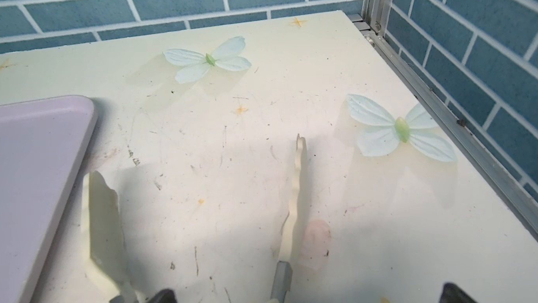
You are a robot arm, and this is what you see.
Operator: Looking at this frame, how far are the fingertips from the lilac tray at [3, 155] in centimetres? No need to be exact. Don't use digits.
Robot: Thirty centimetres.
